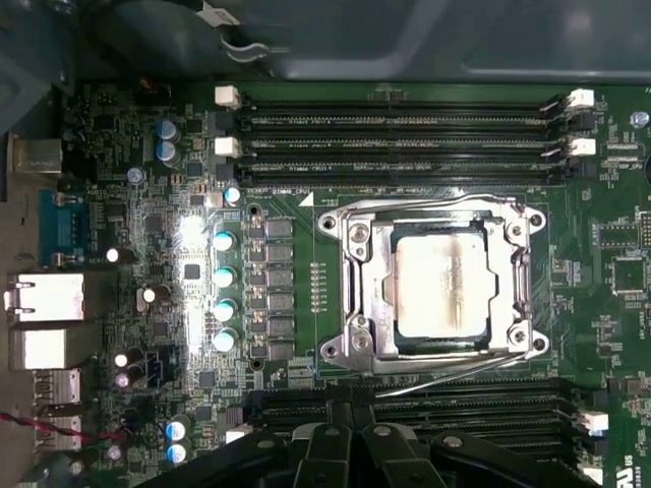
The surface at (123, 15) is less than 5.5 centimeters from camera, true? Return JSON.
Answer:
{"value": false}
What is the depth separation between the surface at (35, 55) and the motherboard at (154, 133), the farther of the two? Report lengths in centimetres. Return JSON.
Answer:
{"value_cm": 5.7}
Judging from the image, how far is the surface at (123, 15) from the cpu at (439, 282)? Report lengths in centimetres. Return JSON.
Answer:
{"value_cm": 15.1}
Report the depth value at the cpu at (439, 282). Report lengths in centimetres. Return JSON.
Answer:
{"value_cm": 17.2}
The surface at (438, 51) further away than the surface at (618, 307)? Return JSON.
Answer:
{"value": false}
